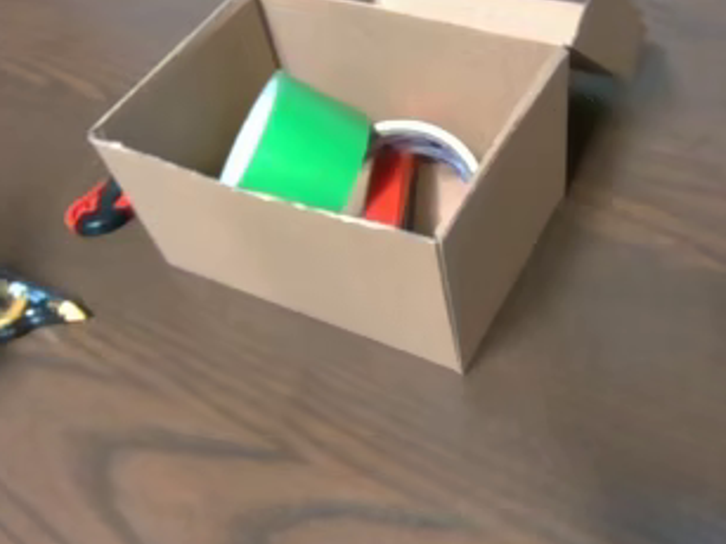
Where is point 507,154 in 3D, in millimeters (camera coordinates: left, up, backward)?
(-65, 52, -339)

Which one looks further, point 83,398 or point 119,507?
point 83,398

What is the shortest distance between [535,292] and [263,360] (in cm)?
14.6

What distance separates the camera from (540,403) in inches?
13.96

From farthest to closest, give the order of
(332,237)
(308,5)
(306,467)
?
1. (308,5)
2. (306,467)
3. (332,237)

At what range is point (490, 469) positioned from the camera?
339mm

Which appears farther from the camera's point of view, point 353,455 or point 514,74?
point 514,74

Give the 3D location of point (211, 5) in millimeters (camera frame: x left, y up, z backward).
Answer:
(117, 210, -642)

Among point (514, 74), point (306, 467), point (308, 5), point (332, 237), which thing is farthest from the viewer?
point (308, 5)

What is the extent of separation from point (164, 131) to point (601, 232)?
0.24 meters

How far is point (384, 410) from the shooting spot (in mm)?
371

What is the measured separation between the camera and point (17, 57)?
64.3cm

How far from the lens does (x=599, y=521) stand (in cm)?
31.3

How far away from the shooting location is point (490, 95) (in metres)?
0.41

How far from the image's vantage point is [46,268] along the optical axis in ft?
1.58

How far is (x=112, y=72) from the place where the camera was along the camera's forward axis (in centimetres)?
60.4

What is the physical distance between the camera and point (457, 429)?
0.36 m

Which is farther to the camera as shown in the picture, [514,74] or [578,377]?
[514,74]

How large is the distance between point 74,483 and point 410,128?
0.24 metres

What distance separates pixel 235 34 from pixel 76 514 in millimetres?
266

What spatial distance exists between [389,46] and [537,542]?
271 millimetres

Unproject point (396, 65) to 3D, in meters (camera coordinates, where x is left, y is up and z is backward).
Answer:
(-0.020, 0.115, -0.437)

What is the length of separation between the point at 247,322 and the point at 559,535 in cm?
20.0
